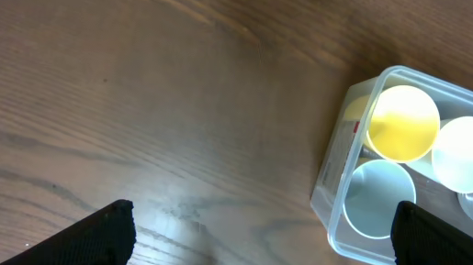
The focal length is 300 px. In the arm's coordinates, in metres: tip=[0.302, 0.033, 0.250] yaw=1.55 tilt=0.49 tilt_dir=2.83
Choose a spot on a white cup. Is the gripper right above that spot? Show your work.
White cup: at (380, 184)
Spot straight below the gripper: (224, 143)
Offset right in the image ≈ 0.164 m
Offset up in the image ≈ -0.039 m
Image right, in the arm's axes = (cos(yaw), sin(yaw)) = (cos(1.55), sin(1.55)) = (0.021, 1.000)
Image up, in the arm's axes = (-sin(yaw), cos(yaw)) = (-1.000, 0.021)
Move = offset right * image right + offset up * image up = 0.164 * (0.021, 1.000) + (-0.039) * (-1.000, 0.021) = (0.042, 0.163) m
New position = tip + move = (0.302, 0.033) + (0.042, 0.163) = (0.344, 0.196) m
Length of the move = sqrt(0.042^2 + 0.163^2) = 0.168 m
Lined up (within 0.02 m)? 0.168 >= 0.02, so no
